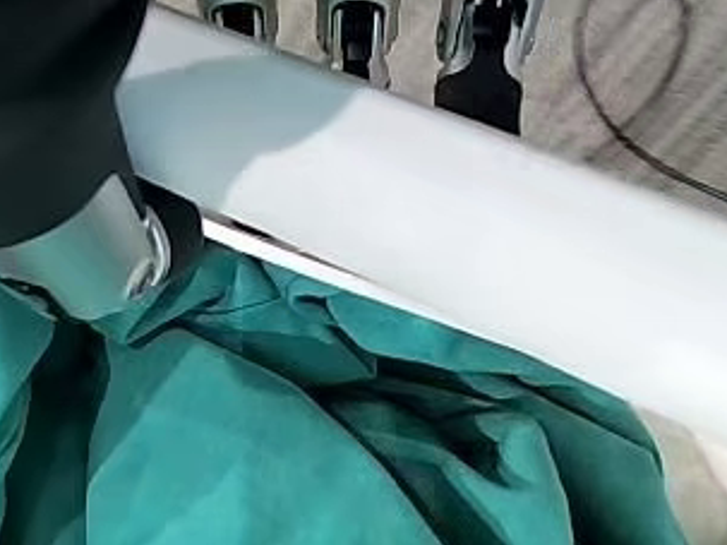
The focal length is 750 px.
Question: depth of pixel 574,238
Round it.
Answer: Roughly 9 cm.

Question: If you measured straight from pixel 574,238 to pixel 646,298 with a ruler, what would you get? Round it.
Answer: roughly 1 cm

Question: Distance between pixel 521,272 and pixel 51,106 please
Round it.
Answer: Just about 6 cm.

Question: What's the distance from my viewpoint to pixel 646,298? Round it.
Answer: I'd estimate 9 cm.

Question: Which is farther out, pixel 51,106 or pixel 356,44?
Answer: That would be pixel 356,44.

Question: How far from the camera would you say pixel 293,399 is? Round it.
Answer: About 14 cm.

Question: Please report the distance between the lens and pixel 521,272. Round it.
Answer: Approximately 10 cm.

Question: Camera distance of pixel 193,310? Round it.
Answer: 14 cm or so.

